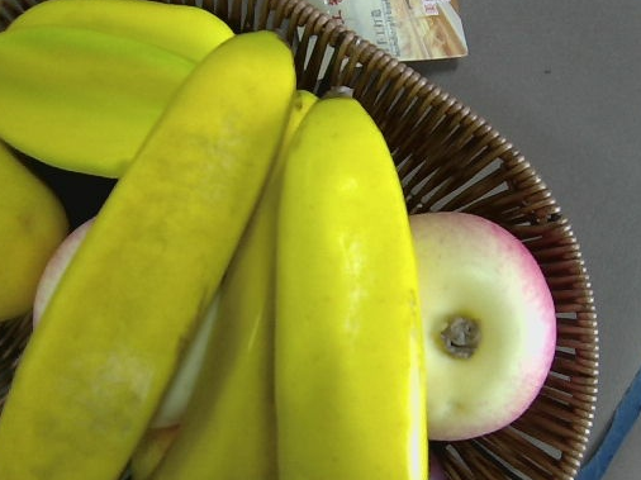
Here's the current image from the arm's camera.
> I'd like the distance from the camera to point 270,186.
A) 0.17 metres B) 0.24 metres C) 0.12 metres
A
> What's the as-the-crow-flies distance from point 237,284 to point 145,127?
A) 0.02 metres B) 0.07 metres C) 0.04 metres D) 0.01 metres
B
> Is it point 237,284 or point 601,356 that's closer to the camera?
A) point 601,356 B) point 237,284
B
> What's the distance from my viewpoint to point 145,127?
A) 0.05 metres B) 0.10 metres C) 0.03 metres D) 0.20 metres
D
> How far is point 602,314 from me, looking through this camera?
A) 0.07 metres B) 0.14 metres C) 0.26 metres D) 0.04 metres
C
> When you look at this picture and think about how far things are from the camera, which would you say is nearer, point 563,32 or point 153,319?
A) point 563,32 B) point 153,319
B
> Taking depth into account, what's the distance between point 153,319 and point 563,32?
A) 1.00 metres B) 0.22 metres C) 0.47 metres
B
